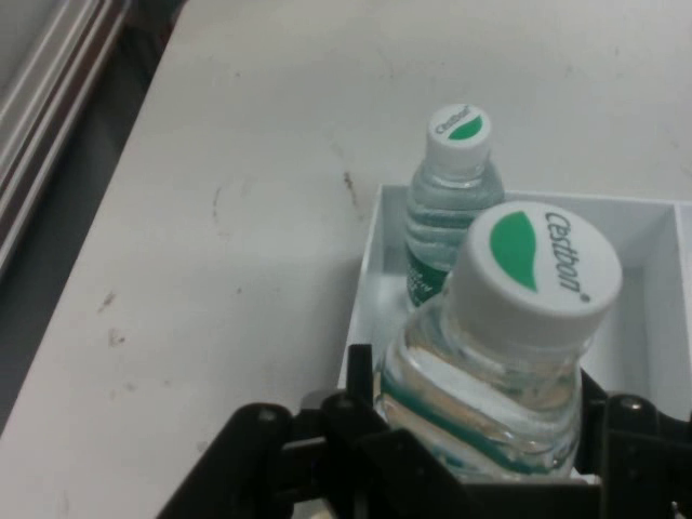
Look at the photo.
Q: Estimate depth: the white box at x=368, y=293. I need it in centimetres. Tell me briefly. Write "N/A" for anything that's not in the picture.
A: I'd say 42.3 centimetres.
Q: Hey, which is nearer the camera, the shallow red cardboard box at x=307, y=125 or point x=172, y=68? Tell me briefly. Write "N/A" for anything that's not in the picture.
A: N/A
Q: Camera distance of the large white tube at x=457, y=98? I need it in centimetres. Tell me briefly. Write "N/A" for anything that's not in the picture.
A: N/A
Q: From where this photo was taken, how far away is point x=452, y=159? I need it in centimetres. Tell me briefly.
A: Depth: 32.2 centimetres.
Q: How far is point x=453, y=213 from me, looking through this camera? I need it in centimetres. Tell me briefly.
A: Its depth is about 35.0 centimetres.
